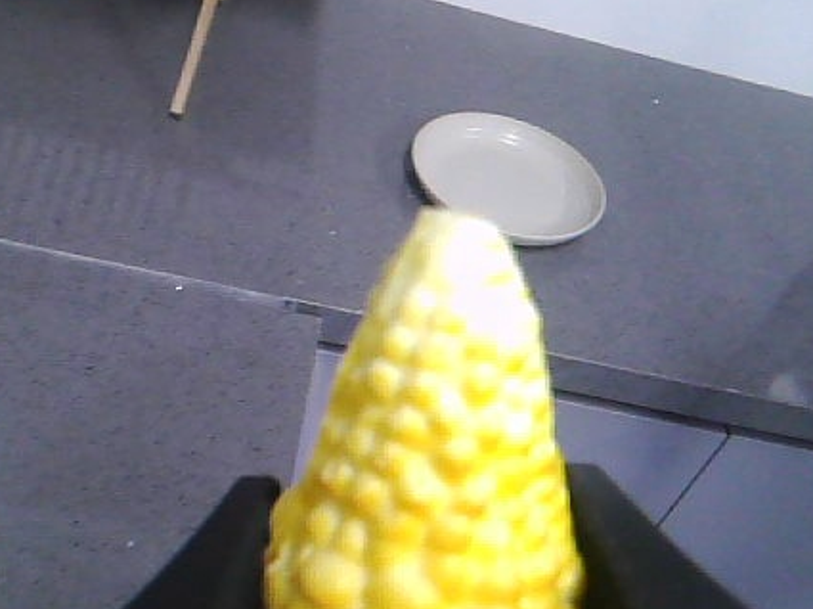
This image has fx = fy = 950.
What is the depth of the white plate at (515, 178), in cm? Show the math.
Real span ≈ 19.8 cm
Opposite edges: (420, 130), (597, 221)
Span in pixels = √((597 − 420)² + (221 − 130)²) = 199 px
Distance from the camera = focal length × real span ÷ span in pixels = 950 × 19.8 ÷ 199 = 94.5 cm
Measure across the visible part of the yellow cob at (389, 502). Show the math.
Real span ≈ 3.2 cm
Opposite edges: (278, 502), (567, 502)
Span in pixels = 567 − 278 = 289 px
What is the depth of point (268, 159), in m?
0.896
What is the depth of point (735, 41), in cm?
125.6
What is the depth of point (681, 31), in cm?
124.8
